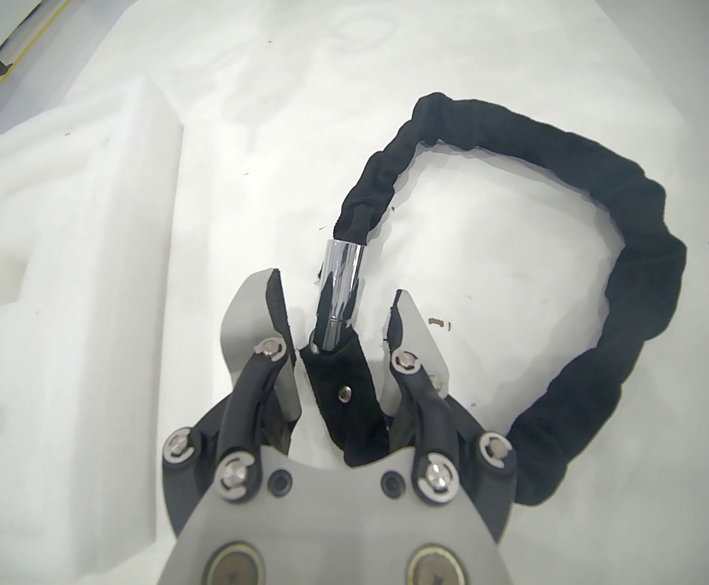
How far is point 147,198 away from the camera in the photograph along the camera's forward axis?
0.17 m

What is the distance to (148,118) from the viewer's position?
7.16 inches

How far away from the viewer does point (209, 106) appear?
0.23 m

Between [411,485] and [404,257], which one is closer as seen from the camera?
[411,485]

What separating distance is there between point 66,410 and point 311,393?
11.2cm

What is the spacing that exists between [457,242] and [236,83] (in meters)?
0.25

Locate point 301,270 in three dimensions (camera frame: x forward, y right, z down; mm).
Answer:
(161, -23, -17)

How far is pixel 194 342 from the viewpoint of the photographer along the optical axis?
0.15 m

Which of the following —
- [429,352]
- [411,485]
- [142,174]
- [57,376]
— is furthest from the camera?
[142,174]

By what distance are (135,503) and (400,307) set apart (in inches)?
6.32

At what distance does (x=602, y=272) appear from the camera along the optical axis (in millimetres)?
138

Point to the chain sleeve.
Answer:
[637, 267]

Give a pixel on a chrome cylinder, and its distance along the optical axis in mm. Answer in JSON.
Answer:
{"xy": [341, 267], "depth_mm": 115}

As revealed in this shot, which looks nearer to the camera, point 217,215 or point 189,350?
point 189,350

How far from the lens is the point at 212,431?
0.251ft

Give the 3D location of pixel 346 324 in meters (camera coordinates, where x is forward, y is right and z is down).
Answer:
(0.120, 0.003, 0.012)

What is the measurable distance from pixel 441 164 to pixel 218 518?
0.21 metres

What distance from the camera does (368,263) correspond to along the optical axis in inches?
6.31

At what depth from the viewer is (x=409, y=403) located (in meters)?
0.08
